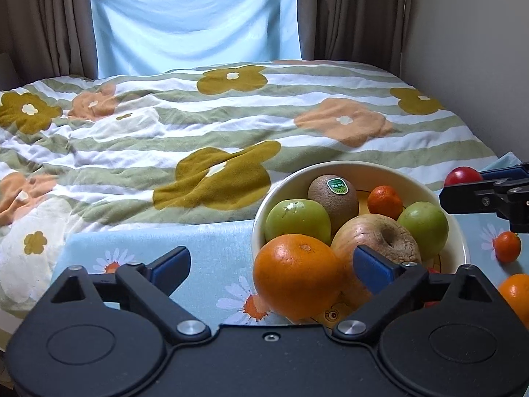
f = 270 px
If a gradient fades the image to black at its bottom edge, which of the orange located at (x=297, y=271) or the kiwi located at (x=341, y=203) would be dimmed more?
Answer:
the orange
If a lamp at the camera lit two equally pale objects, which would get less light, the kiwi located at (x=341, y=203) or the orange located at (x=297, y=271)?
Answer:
the kiwi
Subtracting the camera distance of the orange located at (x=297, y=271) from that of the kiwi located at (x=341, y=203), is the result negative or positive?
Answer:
positive
